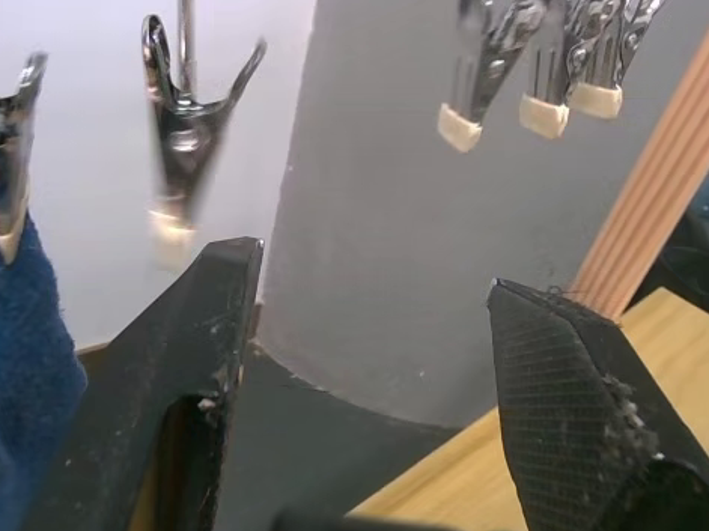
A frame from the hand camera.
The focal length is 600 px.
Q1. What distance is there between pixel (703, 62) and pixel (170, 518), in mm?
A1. Around 472 mm.

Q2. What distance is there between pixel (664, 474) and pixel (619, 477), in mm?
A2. Around 5 mm.

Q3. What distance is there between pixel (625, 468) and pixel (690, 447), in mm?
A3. Around 7 mm.

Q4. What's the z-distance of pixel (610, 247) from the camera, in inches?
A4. Maybe 21 in.

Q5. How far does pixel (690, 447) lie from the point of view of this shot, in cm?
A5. The camera is 7 cm from pixel (690, 447).

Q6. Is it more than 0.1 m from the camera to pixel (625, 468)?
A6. no

